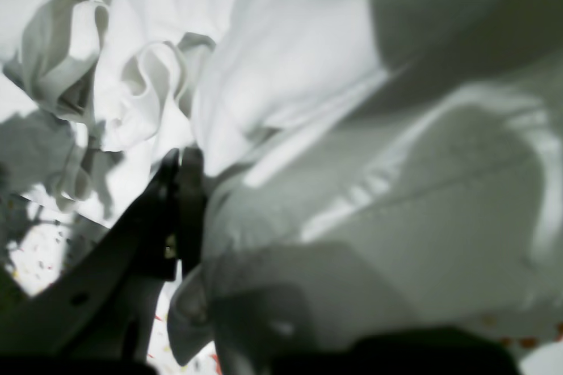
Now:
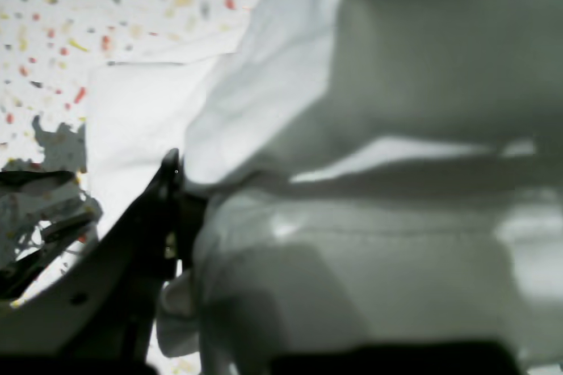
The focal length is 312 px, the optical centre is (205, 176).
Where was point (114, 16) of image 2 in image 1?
out of view
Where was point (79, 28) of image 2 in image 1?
out of view
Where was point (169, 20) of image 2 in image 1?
out of view
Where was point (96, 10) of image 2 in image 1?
out of view
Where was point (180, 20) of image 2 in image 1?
out of view
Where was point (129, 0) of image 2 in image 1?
out of view
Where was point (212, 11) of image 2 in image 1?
out of view
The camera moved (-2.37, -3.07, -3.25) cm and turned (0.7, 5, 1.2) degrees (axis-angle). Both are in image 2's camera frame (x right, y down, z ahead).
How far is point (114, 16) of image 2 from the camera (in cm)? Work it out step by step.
Match in image 1: out of view, so can't triangulate
Depth ~ 29.0 cm
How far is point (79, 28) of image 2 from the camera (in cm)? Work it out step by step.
Match in image 1: out of view, so can't triangulate
Depth ~ 30.9 cm
